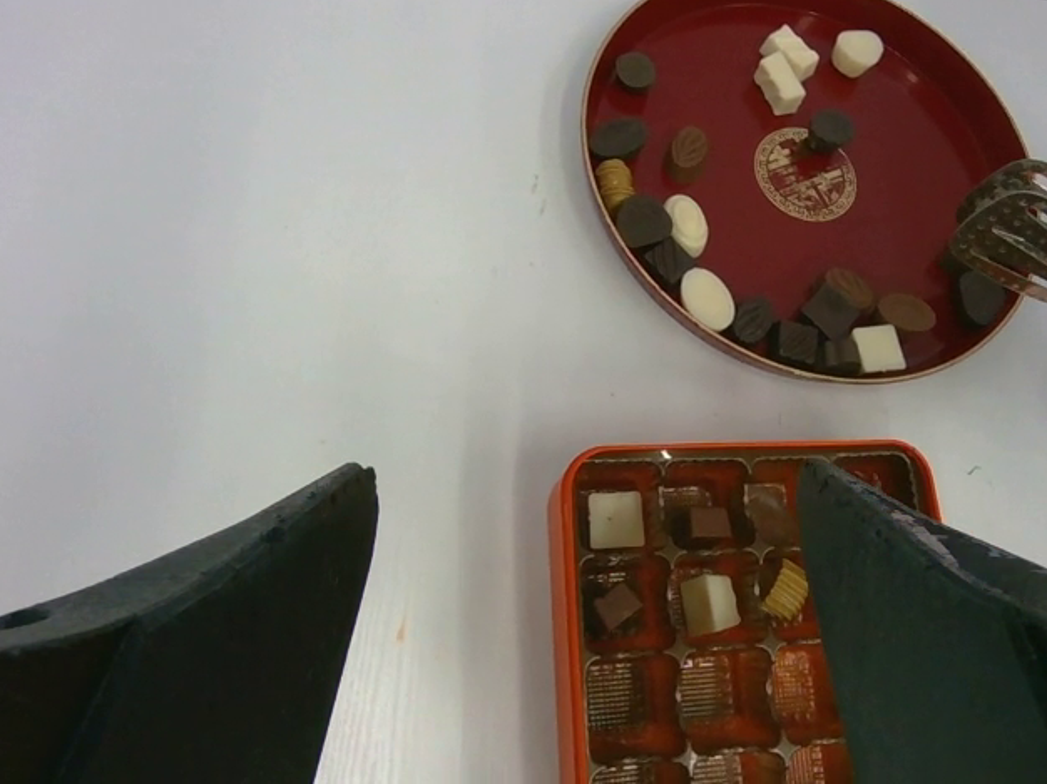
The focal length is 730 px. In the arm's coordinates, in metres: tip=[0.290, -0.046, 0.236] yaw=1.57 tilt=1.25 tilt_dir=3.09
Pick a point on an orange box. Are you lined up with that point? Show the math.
Orange box: pixel (708, 707)
Spot straight below the gripper: (514, 582)
Error right in the image ≈ 0.092 m
Error up in the image ≈ -0.058 m
Image right, in the arm's axes = (cos(yaw), sin(yaw)) = (cos(1.57), sin(1.57)) = (0.001, 1.000)
Image up, in the arm's axes = (-sin(yaw), cos(yaw)) = (-1.000, 0.001)
Move = error right × image right + error up × image up = 0.092 × (0.001, 1.000) + (-0.058) × (-1.000, 0.001) = (0.058, 0.092) m
Target = tip + move = (0.290, -0.046) + (0.058, 0.092) = (0.348, 0.046) m
Distance to move = √(0.058² + 0.092²) = 0.109 m
Lined up (within 0.02 m)? 0.109 ≥ 0.02, so no
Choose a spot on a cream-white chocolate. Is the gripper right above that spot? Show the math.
Cream-white chocolate: pixel (688, 216)
Spot straight below the gripper: (514, 582)
Error right in the image ≈ 0.092 m
Error up in the image ≈ 0.206 m
Image right, in the arm's axes = (cos(yaw), sin(yaw)) = (cos(1.57), sin(1.57)) = (0.001, 1.000)
Image up, in the arm's axes = (-sin(yaw), cos(yaw)) = (-1.000, 0.001)
Move = error right × image right + error up × image up = 0.092 × (0.001, 1.000) + 0.206 × (-1.000, 0.001) = (-0.206, 0.092) m
Target = tip + move = (0.290, -0.046) + (-0.206, 0.092) = (0.084, 0.046) m
Distance to move = √((-0.206)² + 0.092²) = 0.226 m
Lined up (within 0.02 m)? 0.226 ≥ 0.02, so no
